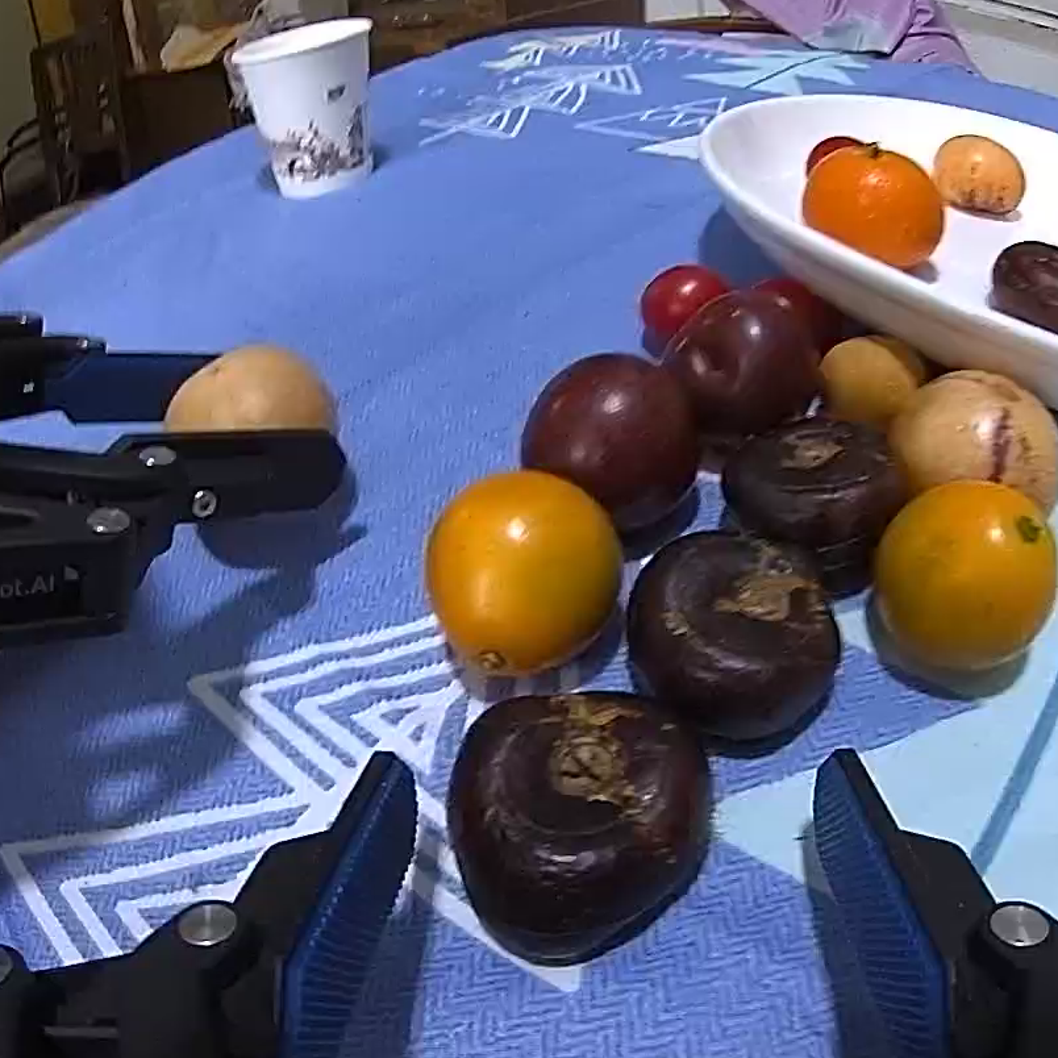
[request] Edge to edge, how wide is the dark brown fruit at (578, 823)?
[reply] 1.6 inches
